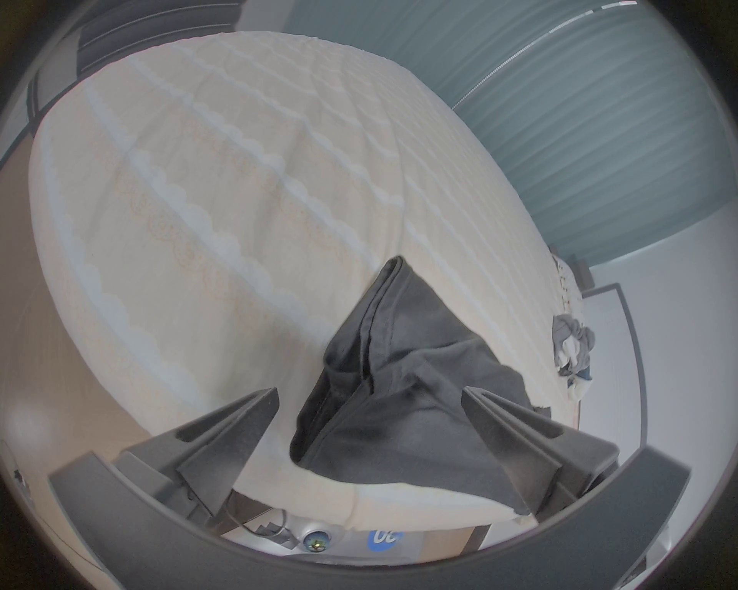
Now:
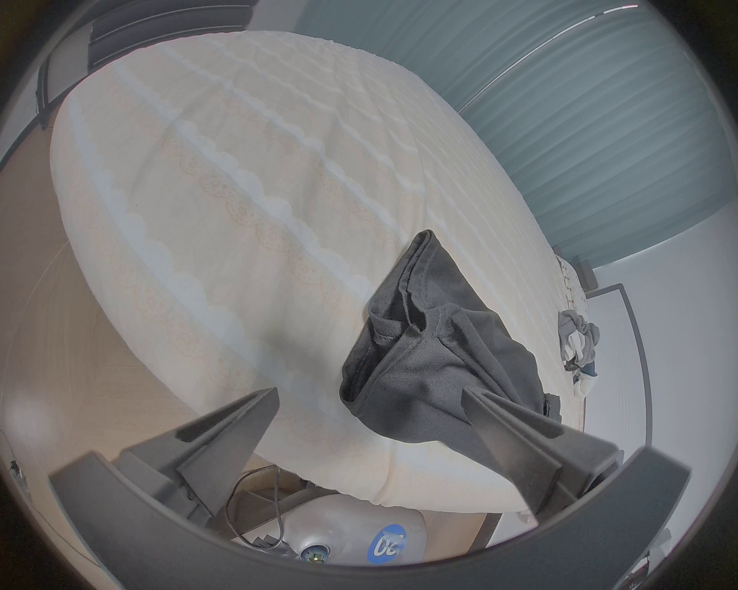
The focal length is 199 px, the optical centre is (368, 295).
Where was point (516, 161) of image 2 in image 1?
[512, 159]
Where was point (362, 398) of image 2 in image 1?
[312, 454]
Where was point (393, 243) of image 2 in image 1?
[361, 272]
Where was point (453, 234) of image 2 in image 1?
[436, 250]
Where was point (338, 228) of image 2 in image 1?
[295, 262]
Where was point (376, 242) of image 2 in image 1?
[340, 273]
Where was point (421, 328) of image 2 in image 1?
[373, 389]
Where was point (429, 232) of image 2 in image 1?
[400, 258]
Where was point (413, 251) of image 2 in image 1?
[382, 282]
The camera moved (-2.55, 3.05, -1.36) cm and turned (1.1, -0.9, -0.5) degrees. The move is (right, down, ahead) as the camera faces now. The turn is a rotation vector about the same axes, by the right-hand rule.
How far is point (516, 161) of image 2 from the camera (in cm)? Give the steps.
Same point in image 1: (512, 159)
Lens distortion: too large to triangulate
Depth ≈ 105.6 cm
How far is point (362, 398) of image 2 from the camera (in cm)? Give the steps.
Same point in image 1: (312, 454)
Lens distortion: too large to triangulate
Depth ≈ 9.9 cm
